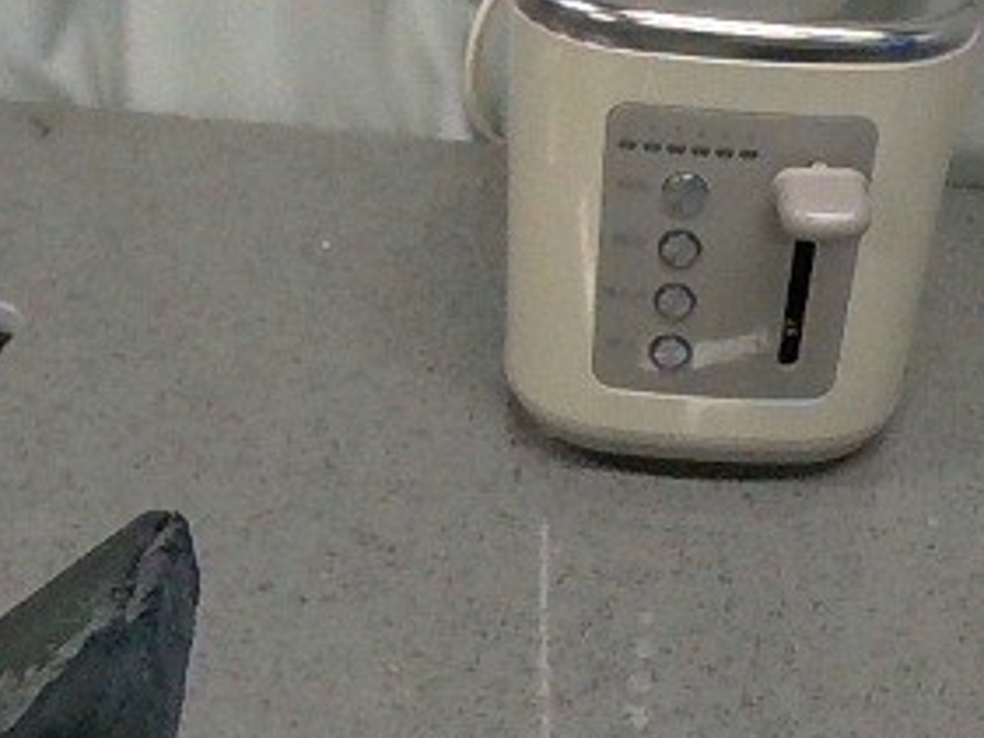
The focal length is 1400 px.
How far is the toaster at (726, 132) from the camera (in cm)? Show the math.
Physical size ≈ 14.2 cm
Endpoints: (508, 131), (952, 135)
Apparent size = √((952 − 508)² + (135 − 131)²) = 444 px
Distance from the camera = focal length × physical size ÷ apparent size = 1400 × 14.2 ÷ 444 = 44.8 cm
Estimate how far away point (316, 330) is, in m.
0.589
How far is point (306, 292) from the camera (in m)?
0.613
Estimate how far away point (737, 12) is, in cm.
41.4
